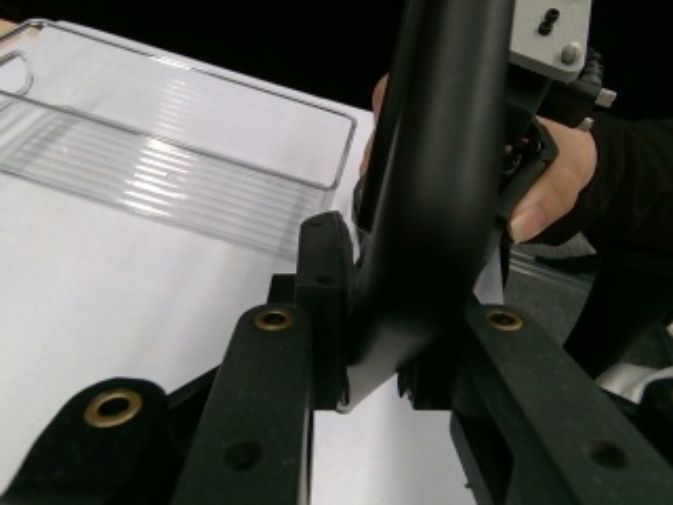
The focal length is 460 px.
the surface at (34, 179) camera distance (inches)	13
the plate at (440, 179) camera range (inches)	2
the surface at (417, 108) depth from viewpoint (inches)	2
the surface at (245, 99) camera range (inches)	18
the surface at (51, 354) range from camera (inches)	10
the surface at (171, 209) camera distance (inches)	13
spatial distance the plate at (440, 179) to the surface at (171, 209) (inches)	12
